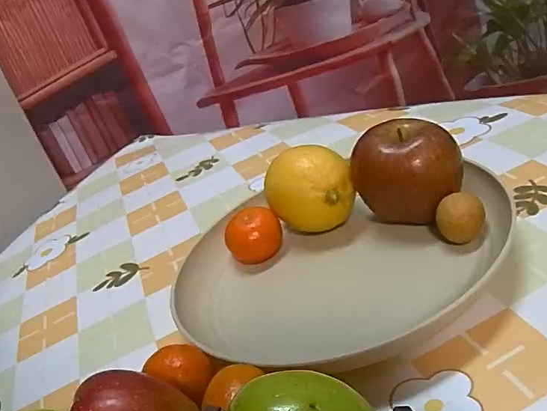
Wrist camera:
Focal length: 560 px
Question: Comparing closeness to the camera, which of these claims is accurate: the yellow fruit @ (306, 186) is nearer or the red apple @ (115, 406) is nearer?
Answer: The red apple is nearer

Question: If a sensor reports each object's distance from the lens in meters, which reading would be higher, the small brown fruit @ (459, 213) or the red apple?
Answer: The small brown fruit

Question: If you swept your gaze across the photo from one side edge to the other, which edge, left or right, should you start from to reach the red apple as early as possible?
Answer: Left

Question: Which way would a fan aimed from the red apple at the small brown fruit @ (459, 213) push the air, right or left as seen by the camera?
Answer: Right

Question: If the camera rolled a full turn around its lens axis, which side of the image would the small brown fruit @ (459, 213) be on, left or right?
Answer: Right

